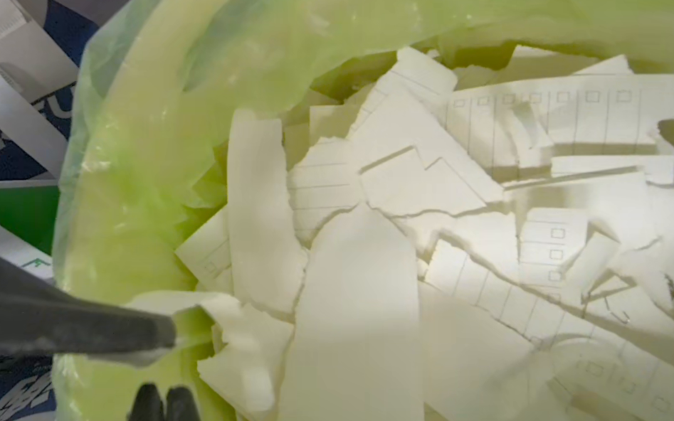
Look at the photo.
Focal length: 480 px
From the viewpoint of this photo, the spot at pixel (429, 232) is 0.232 metres away.
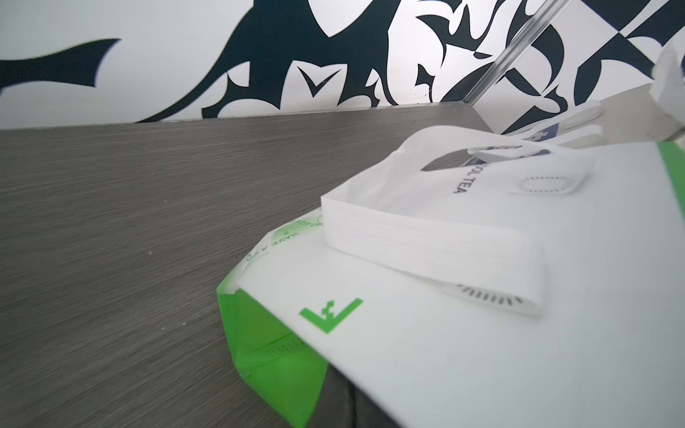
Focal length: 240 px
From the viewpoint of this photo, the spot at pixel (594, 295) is 0.063 metres away.
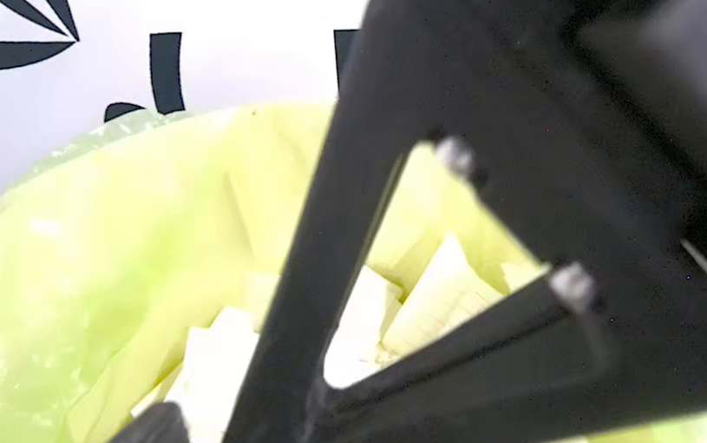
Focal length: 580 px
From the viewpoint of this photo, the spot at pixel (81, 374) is 0.266 metres away.
